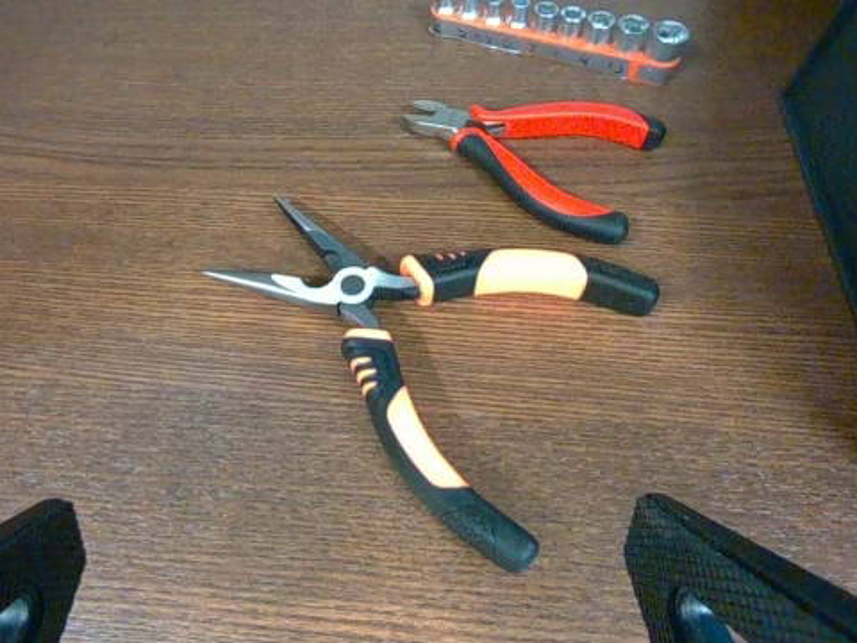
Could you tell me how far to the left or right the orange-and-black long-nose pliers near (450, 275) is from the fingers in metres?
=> The lateral shift required before the jaws line up with the orange-and-black long-nose pliers near (450, 275) is 0.034m right.
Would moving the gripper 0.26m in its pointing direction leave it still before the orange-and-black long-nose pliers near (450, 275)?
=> No
